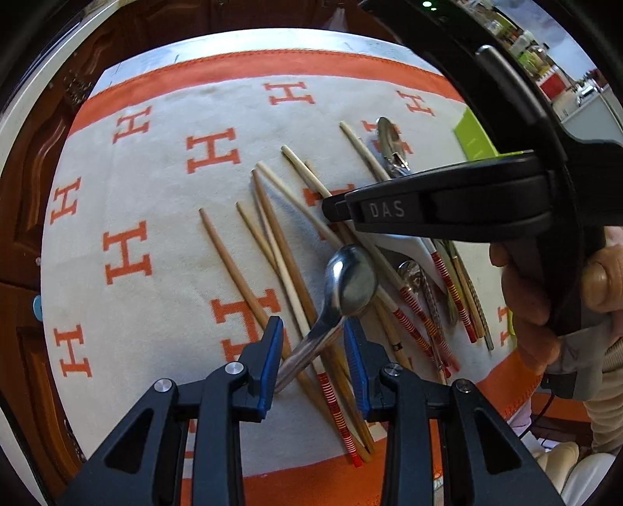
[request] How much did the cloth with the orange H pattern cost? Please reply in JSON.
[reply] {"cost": null, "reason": "The price can't be told from the photo"}
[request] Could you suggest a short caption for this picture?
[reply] Gripper over scattered chopsticks and spoons
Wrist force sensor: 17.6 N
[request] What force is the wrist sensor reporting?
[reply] 17.6 N
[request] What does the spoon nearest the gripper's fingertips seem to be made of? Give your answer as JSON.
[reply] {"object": "spoon", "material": "shiny metal, probably stainless steel"}
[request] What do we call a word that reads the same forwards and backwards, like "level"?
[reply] It is called a palindrome.
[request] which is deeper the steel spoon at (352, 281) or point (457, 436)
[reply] The steel spoon at (352, 281)
